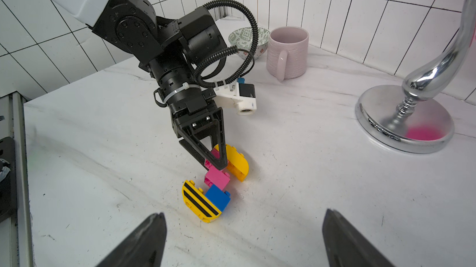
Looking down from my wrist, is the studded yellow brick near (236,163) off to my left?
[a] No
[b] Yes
b
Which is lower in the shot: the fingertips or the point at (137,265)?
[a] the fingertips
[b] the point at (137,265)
b
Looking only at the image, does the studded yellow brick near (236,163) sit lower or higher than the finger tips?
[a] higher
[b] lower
a
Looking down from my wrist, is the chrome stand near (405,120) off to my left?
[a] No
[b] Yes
a
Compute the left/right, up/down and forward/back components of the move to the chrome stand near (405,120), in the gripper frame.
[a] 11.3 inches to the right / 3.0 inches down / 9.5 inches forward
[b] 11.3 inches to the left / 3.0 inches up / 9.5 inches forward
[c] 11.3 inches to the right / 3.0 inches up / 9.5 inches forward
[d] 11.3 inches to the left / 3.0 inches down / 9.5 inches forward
a
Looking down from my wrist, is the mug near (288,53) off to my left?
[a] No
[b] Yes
a
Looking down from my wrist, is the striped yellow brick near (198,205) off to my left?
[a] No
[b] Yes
b
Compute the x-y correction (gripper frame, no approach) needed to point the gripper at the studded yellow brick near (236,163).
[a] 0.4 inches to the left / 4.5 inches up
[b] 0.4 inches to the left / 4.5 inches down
b
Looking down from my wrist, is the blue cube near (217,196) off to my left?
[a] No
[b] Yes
b
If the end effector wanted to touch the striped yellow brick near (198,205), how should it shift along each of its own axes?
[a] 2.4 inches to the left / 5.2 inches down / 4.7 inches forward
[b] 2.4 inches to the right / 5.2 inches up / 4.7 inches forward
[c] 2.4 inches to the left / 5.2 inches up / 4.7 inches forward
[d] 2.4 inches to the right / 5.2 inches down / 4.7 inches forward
a
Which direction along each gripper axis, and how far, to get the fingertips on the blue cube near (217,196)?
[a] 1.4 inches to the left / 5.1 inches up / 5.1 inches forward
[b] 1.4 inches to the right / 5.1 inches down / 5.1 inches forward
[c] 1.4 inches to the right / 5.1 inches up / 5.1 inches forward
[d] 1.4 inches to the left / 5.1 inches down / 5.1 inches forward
d
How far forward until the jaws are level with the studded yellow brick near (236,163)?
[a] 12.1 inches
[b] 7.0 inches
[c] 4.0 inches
b
